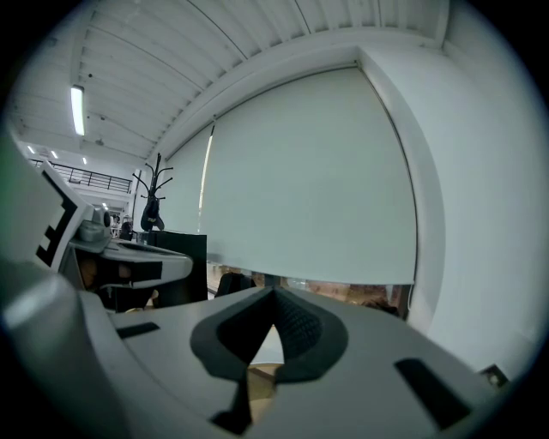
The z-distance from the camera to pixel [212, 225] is 107.1 centimeters.
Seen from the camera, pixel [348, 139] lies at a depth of 66.2 centimeters.
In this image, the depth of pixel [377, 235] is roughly 55.6 centimeters.
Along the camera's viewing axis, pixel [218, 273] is 144.4 centimeters out.
